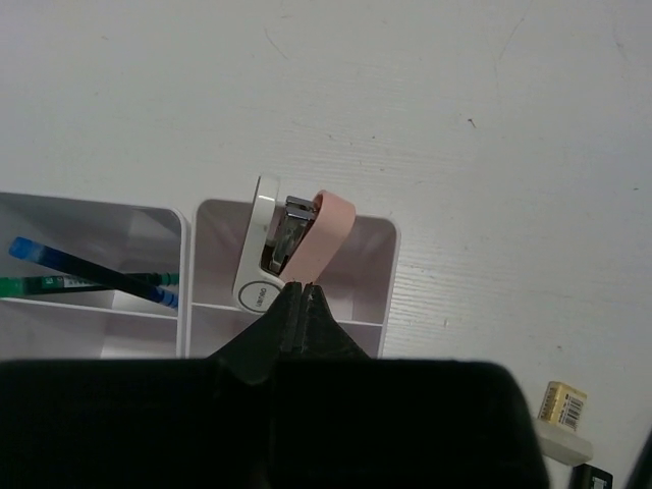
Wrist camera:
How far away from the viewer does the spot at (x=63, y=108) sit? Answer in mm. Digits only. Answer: 340
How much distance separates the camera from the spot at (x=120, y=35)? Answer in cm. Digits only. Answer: 35.9
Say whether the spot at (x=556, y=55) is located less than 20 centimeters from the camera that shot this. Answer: no
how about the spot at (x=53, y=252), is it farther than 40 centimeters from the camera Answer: no
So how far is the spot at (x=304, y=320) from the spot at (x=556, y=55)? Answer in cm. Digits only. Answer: 40.0
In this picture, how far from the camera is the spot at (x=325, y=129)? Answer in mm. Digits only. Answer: 343
